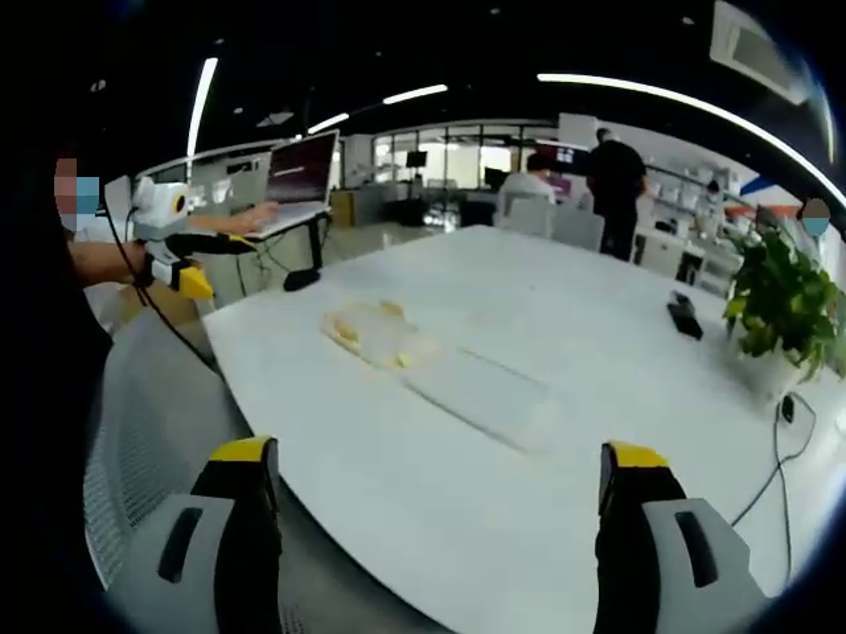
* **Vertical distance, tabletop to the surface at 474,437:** 0.00 metres
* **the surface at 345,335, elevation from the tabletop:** 0.02 metres
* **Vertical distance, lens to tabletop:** 0.24 metres
